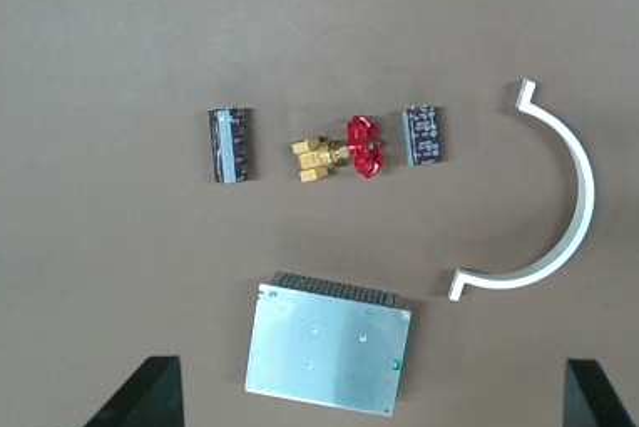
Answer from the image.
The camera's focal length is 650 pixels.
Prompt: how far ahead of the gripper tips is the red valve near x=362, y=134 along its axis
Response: Around 36.4 cm forward.

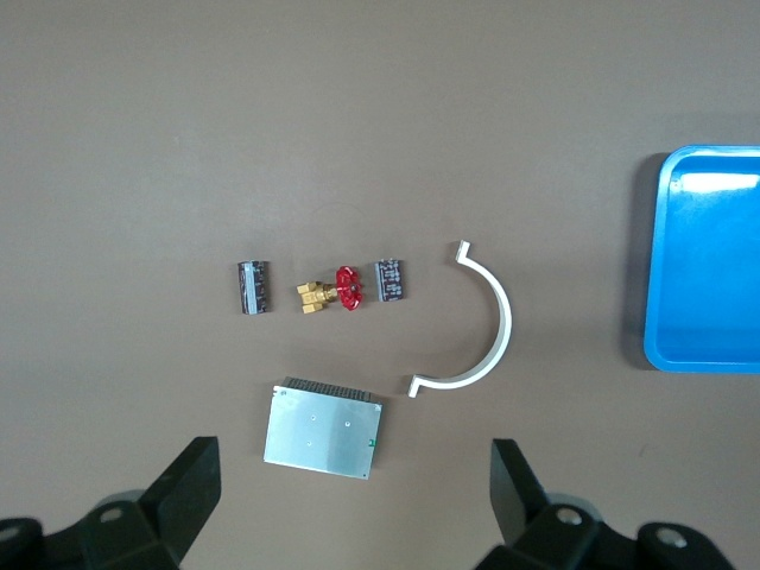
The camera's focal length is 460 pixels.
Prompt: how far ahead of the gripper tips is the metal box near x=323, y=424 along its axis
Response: Around 37.2 cm forward.

